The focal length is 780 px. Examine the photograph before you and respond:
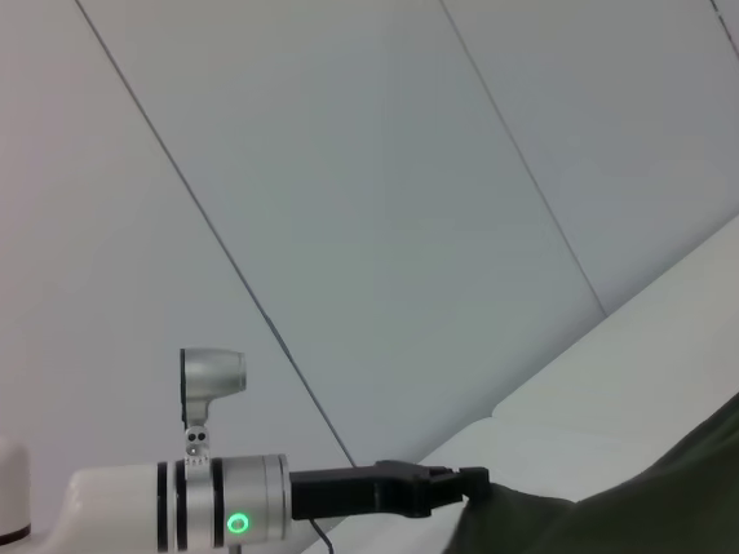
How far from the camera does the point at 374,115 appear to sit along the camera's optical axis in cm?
90.0

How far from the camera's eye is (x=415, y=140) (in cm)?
92.1

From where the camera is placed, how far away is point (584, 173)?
101.4 cm

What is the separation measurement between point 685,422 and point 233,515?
1.213 feet

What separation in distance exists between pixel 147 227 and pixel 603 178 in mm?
583

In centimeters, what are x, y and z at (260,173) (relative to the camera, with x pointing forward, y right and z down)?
(84.7, -11.8, -11.2)

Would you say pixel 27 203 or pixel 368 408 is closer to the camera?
pixel 27 203

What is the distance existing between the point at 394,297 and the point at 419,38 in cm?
30.6

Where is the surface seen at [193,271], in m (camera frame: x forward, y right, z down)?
(0.817, -0.183, -0.005)

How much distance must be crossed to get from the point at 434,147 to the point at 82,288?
1.394 feet

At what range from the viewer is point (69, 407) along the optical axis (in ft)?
2.522

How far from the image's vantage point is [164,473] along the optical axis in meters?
0.519

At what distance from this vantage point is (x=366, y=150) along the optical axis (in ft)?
2.940

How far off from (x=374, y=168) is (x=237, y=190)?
0.533 feet

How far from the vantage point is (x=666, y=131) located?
1060mm

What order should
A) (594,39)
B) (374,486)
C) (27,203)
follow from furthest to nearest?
(594,39) → (27,203) → (374,486)

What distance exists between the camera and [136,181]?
79.5cm

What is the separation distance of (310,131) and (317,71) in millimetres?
66

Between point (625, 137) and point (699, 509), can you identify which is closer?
point (699, 509)

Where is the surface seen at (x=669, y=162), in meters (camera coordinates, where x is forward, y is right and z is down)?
(1.063, 0.407, -0.156)

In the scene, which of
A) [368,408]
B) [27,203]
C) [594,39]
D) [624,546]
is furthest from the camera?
[594,39]

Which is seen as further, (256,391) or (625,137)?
(625,137)

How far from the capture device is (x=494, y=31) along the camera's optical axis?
37.91 inches
